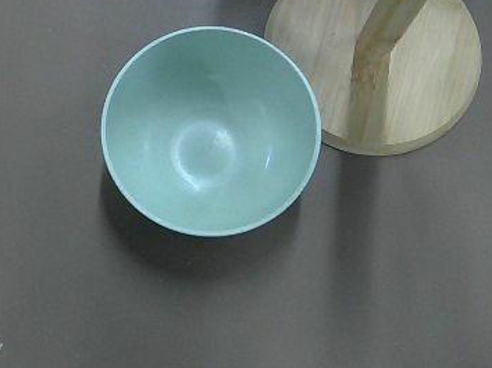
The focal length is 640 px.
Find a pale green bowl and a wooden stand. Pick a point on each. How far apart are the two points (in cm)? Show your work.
Pale green bowl: at (209, 132), depth ≈ 44.3 cm
Wooden stand: at (395, 53), depth ≈ 45.0 cm
Gap in the image plane ≈ 14.2 cm
Depth gap = 45.0 - 44.3 = 0.7 cm
Straight-line distance = √(gap in the image plane² + depth gap²) = √(14.2² + 0.7²) = 14.2 cm
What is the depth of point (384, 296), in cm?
41.6
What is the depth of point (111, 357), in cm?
41.4
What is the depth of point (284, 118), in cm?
41.9
